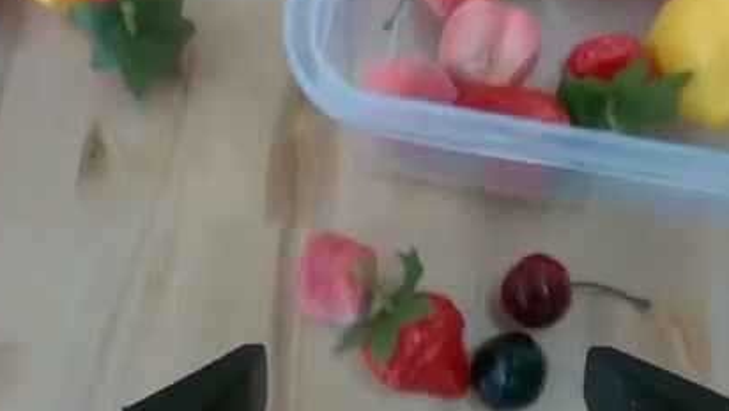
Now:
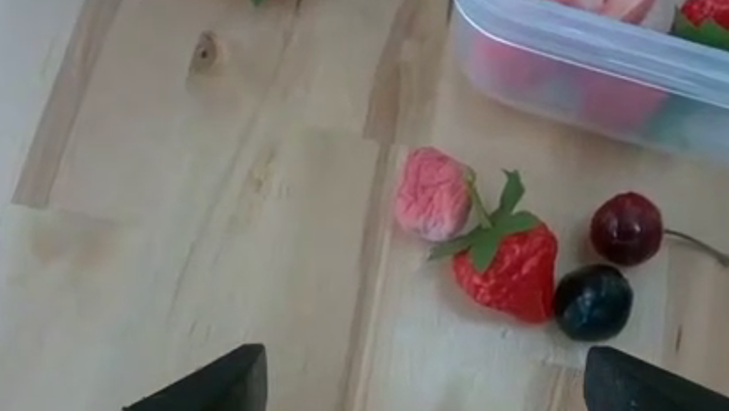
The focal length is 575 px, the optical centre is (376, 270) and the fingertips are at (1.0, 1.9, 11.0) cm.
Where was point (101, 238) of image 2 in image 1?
[0, 366]
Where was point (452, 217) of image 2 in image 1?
[354, 303]
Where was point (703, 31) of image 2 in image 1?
[586, 85]
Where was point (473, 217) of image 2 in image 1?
[376, 299]
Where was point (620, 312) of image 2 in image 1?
[534, 382]
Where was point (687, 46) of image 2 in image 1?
[563, 133]
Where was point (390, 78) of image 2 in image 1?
[286, 154]
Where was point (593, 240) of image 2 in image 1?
[504, 305]
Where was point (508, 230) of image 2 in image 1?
[406, 319]
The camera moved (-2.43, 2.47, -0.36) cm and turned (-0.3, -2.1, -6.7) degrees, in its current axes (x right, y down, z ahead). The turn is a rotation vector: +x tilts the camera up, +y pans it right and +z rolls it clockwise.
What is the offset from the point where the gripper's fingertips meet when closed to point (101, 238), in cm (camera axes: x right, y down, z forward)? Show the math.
In image 1: (0, 366)
Lens distortion: small
With the camera's turn undone = (0, 366) rotated by (0.3, 2.1, 6.7) degrees = (21, 319)
Parallax in y = 319 − 238 = 81 px
Pixels from centre = 319 − 270 = 49 px
Depth = (focal length × move down − pixels from centre × move ahead) ÷ parallax = (575 × 2.47 − 49 × (-0.36)) ÷ 81 = (1420.25 − (-17.64)) ÷ 81 = 1437.89 ÷ 81 = 17.8 cm
Right of the camera = (x − centre x) × depth ÷ focal length = (101 − 376) × 17.8 ÷ 575 = -8.5 cm
Down from the camera = (y − centre y) × depth ÷ focal length = (238 − 270) × 17.8 ÷ 575 = -1.0 cm
From the fingertips = (right, down, depth) − fingertips = (-8.5, -1.0, 17.8) − (1.0, 1.9, 11.0) = (-9.5, -2.9, 6.8) cm
Is that point where the fingertips would close? no
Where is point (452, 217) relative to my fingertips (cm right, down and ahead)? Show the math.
In image 1: (354, 303)
Lens distortion: small
With the camera's turn undone = (354, 303) rotated by (0.3, 2.1, 6.7) degrees = (372, 298)
Parallax in y = 298 − 217 = 81 px
Pixels from centre = 298 − 270 = 28 px
Depth = (focal length × move down − pixels from centre × move ahead) ÷ parallax = (575 × 2.47 − 28 × (-0.36)) ÷ 81 = (1420.25 − (-10.08)) ÷ 81 = 1430.33 ÷ 81 = 17.7 cm
Right of the camera = (x − centre x) × depth ÷ focal length = (452 − 376) × 17.7 ÷ 575 = 2.3 cm
Down from the camera = (y − centre y) × depth ÷ focal length = (217 − 270) × 17.7 ÷ 575 = -1.6 cm
From the fingertips = (right, down, depth) − fingertips = (2.3, -1.6, 17.7) − (1.0, 1.9, 11.0) = (1.3, -3.5, 6.7) cm
Is that point where the fingertips would close? no
